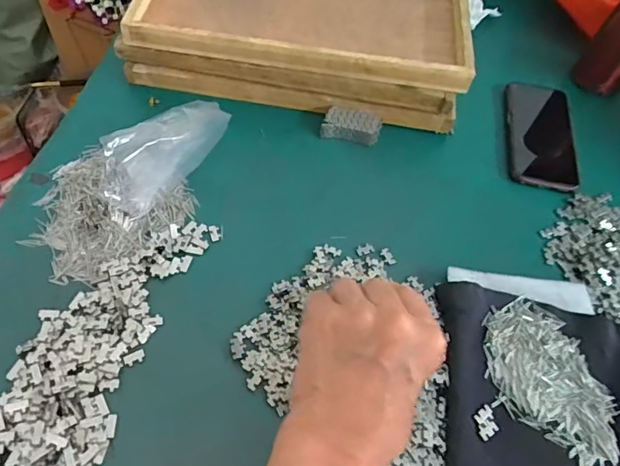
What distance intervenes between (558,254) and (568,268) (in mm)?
17

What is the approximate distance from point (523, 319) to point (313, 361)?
26.7 centimetres

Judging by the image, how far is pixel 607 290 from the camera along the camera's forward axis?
0.507m

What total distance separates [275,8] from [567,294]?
1.484 ft

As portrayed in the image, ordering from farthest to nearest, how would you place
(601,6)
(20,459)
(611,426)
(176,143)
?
(601,6) → (176,143) → (611,426) → (20,459)

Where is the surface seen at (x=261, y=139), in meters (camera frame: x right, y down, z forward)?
(-0.057, -0.109, 0.565)

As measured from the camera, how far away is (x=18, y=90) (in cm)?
95.9

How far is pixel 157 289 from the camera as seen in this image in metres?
0.454

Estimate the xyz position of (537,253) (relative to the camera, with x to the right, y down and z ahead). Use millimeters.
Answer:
(232, 21, 537)

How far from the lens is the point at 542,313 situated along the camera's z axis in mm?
475

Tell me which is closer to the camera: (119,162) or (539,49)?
(119,162)

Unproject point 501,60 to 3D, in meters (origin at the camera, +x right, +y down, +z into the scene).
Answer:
(0.273, -0.249, 0.735)

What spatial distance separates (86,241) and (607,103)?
0.652m

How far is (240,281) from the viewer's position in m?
0.473

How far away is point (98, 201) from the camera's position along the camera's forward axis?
47.8cm

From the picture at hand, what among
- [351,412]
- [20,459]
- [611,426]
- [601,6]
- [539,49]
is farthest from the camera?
[539,49]

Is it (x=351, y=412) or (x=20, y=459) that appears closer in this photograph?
(x=351, y=412)

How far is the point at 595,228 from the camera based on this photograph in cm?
54.6

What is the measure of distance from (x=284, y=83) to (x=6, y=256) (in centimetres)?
35.0

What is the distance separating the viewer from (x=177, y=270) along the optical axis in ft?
1.536

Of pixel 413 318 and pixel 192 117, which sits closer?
pixel 413 318

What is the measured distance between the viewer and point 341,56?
54.3 cm

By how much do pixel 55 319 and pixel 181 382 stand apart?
4.98 inches
